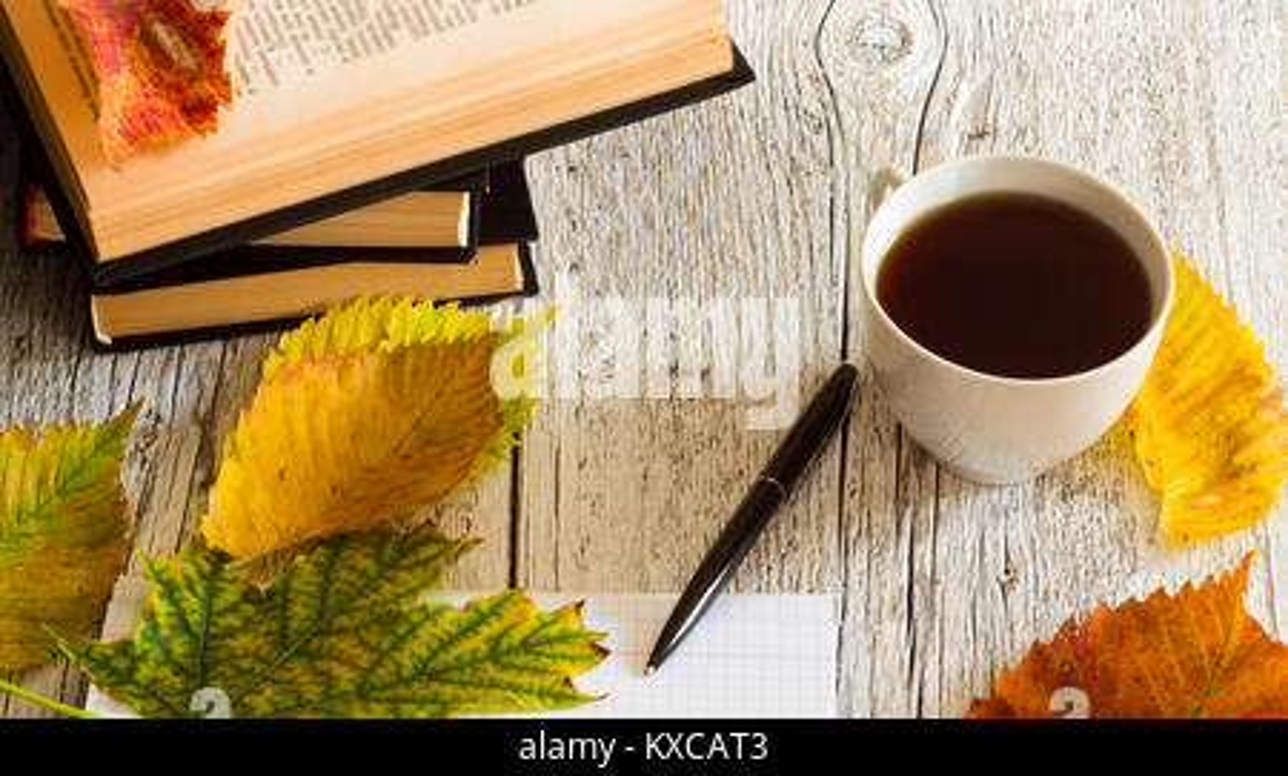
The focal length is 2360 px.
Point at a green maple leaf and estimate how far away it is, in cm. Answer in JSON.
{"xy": [339, 639], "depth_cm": 64.8}
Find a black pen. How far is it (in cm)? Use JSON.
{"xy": [759, 508], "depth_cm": 66.8}
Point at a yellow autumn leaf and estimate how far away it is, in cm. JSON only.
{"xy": [364, 425], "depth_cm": 66.8}
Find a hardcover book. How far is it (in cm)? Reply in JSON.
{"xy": [316, 279], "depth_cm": 70.0}
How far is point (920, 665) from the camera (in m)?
0.66
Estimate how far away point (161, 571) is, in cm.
65.9
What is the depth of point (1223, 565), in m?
0.66
